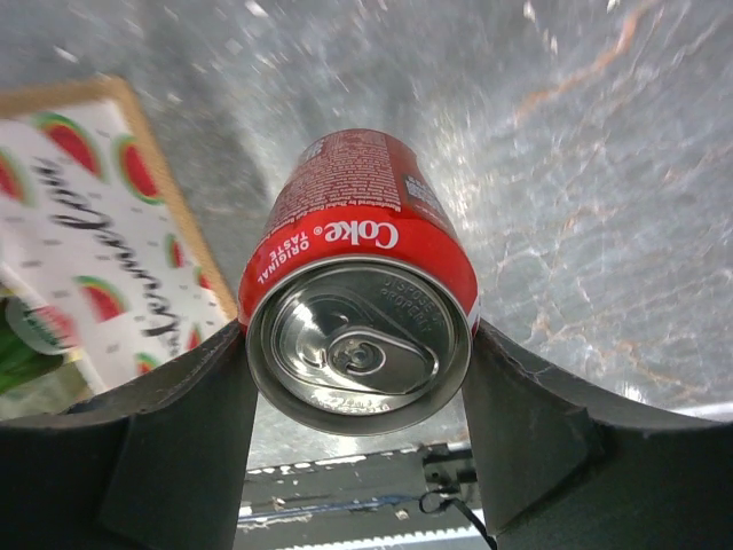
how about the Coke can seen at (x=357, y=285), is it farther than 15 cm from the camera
no
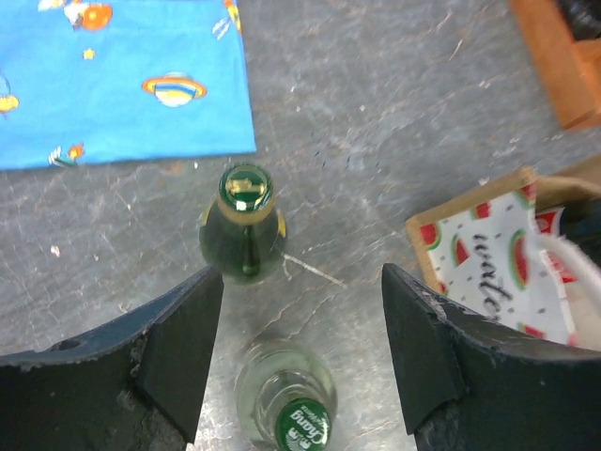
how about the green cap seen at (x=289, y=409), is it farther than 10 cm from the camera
yes
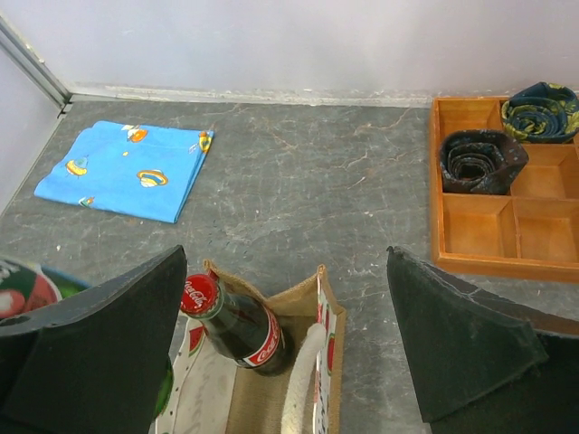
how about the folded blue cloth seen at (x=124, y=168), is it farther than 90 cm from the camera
no
